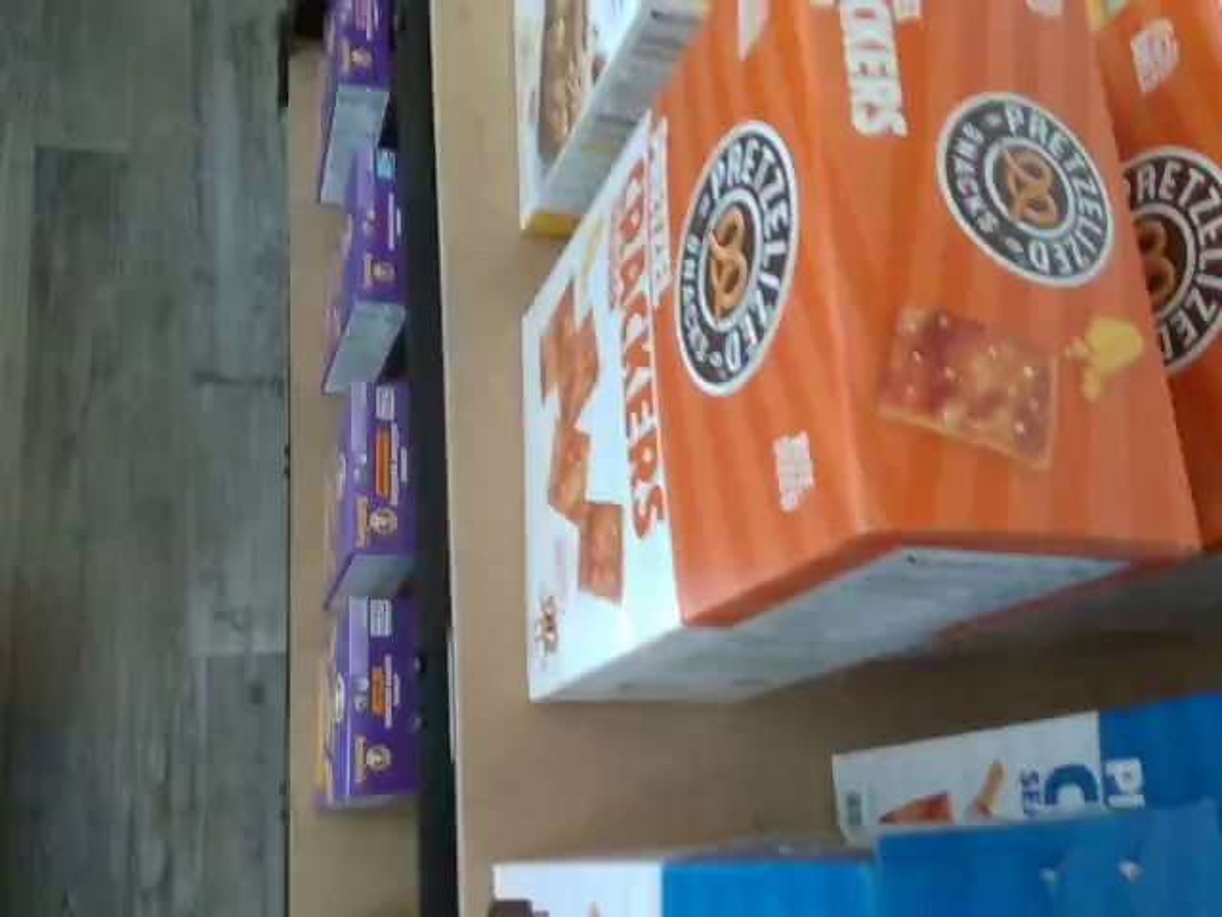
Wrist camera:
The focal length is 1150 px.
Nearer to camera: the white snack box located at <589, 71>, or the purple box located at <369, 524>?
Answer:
the white snack box
